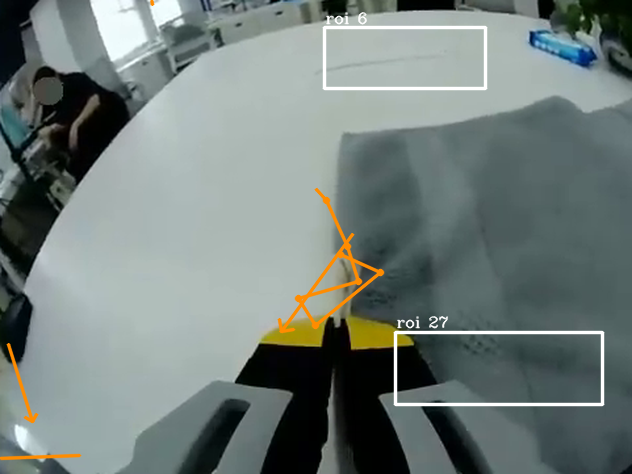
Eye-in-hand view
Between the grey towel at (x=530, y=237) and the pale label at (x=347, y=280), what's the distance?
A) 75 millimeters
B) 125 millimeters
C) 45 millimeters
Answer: B
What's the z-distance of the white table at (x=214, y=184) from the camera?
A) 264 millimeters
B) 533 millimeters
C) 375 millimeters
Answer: A
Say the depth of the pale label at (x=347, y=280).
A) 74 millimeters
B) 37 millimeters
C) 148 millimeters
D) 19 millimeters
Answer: C
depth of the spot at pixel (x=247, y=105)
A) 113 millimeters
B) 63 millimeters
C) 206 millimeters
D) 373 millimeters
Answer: D
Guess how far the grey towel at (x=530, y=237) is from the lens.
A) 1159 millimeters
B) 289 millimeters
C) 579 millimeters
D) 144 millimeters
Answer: D
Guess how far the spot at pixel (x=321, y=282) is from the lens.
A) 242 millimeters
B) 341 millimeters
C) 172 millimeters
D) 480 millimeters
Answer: C
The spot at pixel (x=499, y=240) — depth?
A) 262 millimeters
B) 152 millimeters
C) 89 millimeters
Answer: B
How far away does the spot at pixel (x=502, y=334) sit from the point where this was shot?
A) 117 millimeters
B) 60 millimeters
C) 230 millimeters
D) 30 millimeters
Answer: A
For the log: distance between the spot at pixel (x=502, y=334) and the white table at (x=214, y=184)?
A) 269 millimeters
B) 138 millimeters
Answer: A
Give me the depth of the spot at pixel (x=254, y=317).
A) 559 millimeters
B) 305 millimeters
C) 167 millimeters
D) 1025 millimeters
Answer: C
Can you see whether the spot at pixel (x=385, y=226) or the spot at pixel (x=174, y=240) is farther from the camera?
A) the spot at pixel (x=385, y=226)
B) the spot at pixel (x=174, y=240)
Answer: B
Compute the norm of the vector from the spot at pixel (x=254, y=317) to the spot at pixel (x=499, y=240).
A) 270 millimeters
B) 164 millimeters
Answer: B
